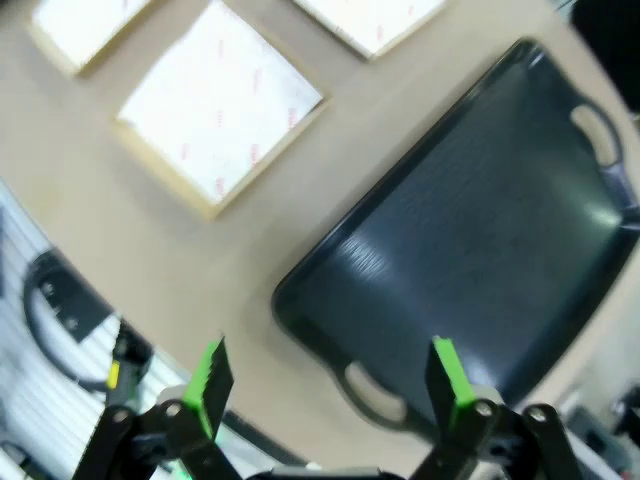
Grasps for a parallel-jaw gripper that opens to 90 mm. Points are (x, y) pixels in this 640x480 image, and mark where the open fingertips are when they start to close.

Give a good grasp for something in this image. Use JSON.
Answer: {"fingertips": [[146, 182], [166, 145]]}

